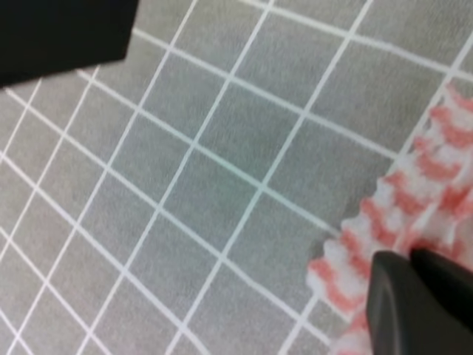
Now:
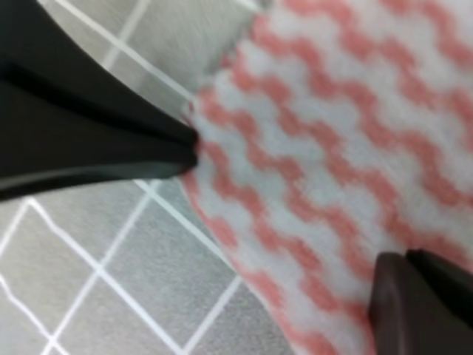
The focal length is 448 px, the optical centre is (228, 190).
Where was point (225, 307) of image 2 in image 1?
out of view
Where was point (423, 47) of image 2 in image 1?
out of view
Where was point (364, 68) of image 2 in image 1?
out of view
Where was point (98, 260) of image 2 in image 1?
out of view
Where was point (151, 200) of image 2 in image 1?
[305, 329]
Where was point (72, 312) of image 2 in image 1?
out of view
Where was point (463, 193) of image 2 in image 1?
out of view
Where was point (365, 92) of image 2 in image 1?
out of view
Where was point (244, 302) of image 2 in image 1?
out of view
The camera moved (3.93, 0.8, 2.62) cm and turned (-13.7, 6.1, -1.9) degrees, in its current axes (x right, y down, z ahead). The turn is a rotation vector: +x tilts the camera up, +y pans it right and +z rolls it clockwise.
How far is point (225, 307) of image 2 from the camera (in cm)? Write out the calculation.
Match in image 1: out of view, so can't triangulate
Depth by eye ~ 16.1 cm
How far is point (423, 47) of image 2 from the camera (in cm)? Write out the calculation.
Match in image 1: out of view, so can't triangulate
Depth by eye ~ 13.3 cm
